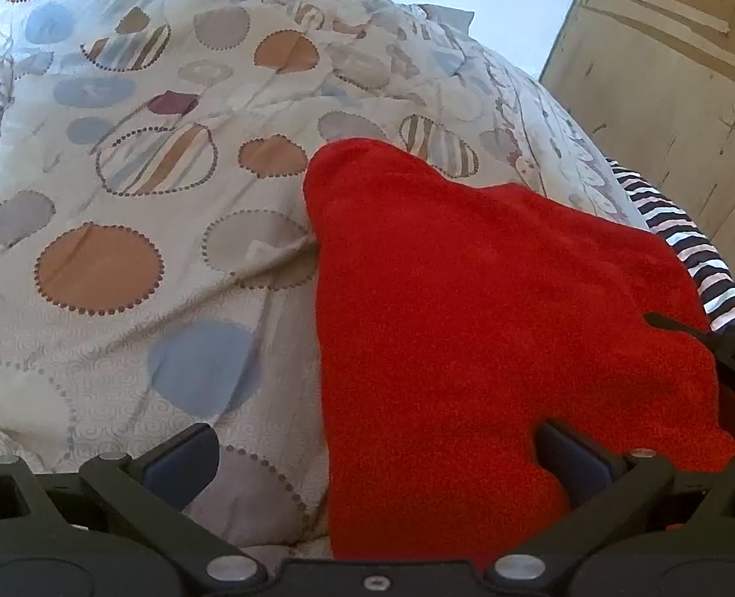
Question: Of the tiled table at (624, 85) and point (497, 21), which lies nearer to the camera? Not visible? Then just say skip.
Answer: skip

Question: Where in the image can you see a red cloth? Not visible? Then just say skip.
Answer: (477, 316)

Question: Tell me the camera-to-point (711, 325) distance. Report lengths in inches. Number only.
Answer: 18.9

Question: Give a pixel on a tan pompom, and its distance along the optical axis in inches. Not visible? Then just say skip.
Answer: skip

